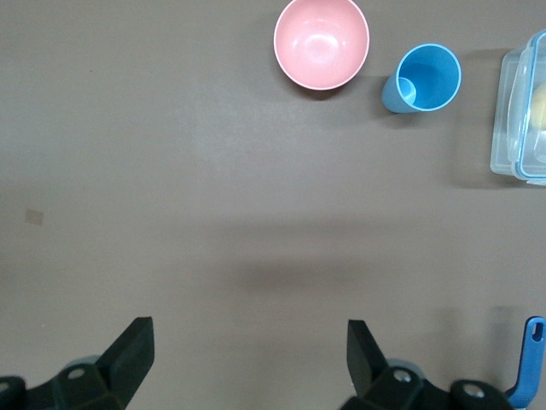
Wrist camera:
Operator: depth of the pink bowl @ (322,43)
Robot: Roughly 503 mm.
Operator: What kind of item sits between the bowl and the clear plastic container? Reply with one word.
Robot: Cup
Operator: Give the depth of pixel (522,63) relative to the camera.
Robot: Roughly 455 mm.
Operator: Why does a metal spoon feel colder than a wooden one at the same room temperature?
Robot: Metal conducts heat away from your hand faster than wood does.
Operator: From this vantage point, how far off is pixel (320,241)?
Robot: Roughly 556 mm.
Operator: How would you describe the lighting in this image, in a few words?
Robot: Soft, with diffuse shadows
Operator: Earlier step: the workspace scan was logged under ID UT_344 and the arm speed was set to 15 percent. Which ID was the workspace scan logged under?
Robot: The workspace scan was logged under ID UT_344.
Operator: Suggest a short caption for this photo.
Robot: Robot gripper facing colorful tableware
